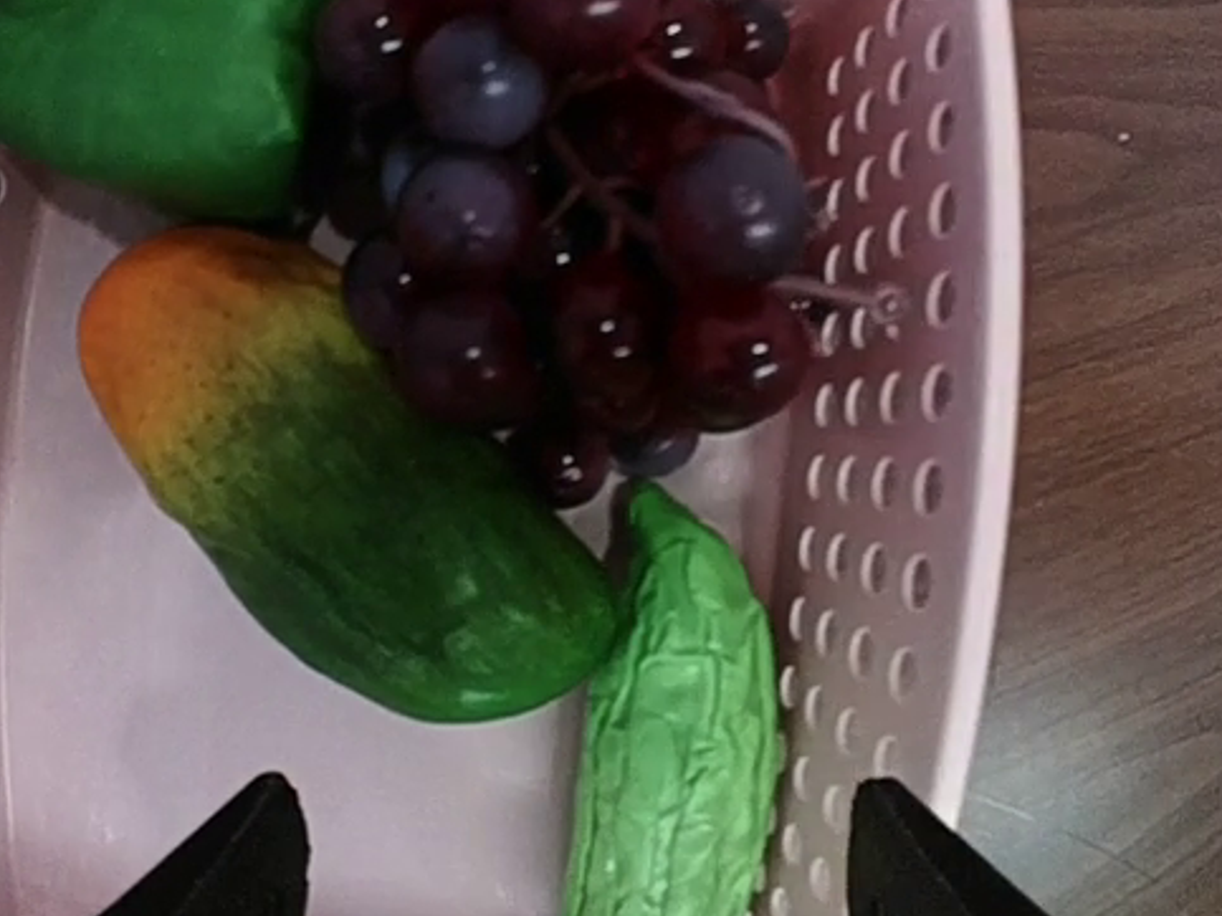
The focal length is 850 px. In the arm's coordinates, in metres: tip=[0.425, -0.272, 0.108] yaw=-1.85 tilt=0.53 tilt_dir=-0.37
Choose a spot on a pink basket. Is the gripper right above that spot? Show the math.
Pink basket: pixel (904, 385)
Going straight down, the gripper lands at: (561, 713)
Offset right in the image ≈ 0.057 m
Offset up in the image ≈ 0.058 m
Image right, in the arm's axes = (cos(yaw), sin(yaw)) = (cos(-1.85), sin(-1.85)) = (-0.276, -0.961)
Image up, in the arm's axes = (-sin(yaw), cos(yaw)) = (0.961, -0.276)
Move = offset right · image right + offset up · image up = 0.057 · (-0.276, -0.961) + 0.058 · (0.961, -0.276) = (0.040, -0.071) m
Target = tip + move = (0.425, -0.272) + (0.040, -0.071) = (0.465, -0.343) m
Distance to move = √(0.040² + (-0.071)²) = 0.081 m
Lined up (within 0.02 m)? 0.081 ≥ 0.02, so no
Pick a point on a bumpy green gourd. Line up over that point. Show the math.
Bumpy green gourd: pixel (681, 765)
Going straight down, the gripper lands at: (561, 713)
Offset right in the image ≈ 0.023 m
Offset up in the image ≈ -0.011 m
Image right, in the arm's axes = (cos(yaw), sin(yaw)) = (cos(-1.85), sin(-1.85)) = (-0.276, -0.961)
Image up, in the arm's axes = (-sin(yaw), cos(yaw)) = (0.961, -0.276)
Move = offset right · image right + offset up · image up = 0.023 · (-0.276, -0.961) + (-0.011) · (0.961, -0.276) = (-0.017, -0.019) m
Target = tip + move = (0.425, -0.272) + (-0.017, -0.019) = (0.408, -0.291) m
Distance to move = √((-0.017)² + (-0.019)²) = 0.025 m
Already lined up (within 0.02 m)? 0.025 ≥ 0.02, so no
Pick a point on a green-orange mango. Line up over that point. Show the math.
Green-orange mango: pixel (345, 489)
Going straight down, the gripper lands at: (561, 713)
Offset right in the image ≈ -0.036 m
Offset up in the image ≈ 0.041 m
Image right, in the arm's axes = (cos(yaw), sin(yaw)) = (cos(-1.85), sin(-1.85)) = (-0.276, -0.961)
Image up, in the arm's axes = (-sin(yaw), cos(yaw)) = (0.961, -0.276)
Move = offset right · image right + offset up · image up = -0.036 · (-0.276, -0.961) + 0.041 · (0.961, -0.276) = (0.049, 0.023) m
Target = tip + move = (0.425, -0.272) + (0.049, 0.023) = (0.474, -0.249) m
Distance to move = √(0.049² + 0.023²) = 0.054 m
Already lined up (within 0.02 m)? 0.054 ≥ 0.02, so no
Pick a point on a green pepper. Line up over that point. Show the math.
Green pepper: pixel (155, 34)
Going straight down, the gripper lands at: (561, 713)
Offset right in the image ≈ -0.071 m
Offset up in the image ≈ 0.117 m
Image right, in the arm's axes = (cos(yaw), sin(yaw)) = (cos(-1.85), sin(-1.85)) = (-0.276, -0.961)
Image up, in the arm's axes = (-sin(yaw), cos(yaw)) = (0.961, -0.276)
Move = offset right · image right + offset up · image up = -0.071 · (-0.276, -0.961) + 0.117 · (0.961, -0.276) = (0.132, 0.036) m
Target = tip + move = (0.425, -0.272) + (0.132, 0.036) = (0.557, -0.236) m
Distance to move = √(0.132² + 0.036²) = 0.137 m
Already lined up (within 0.02 m)? 0.137 ≥ 0.02, so no
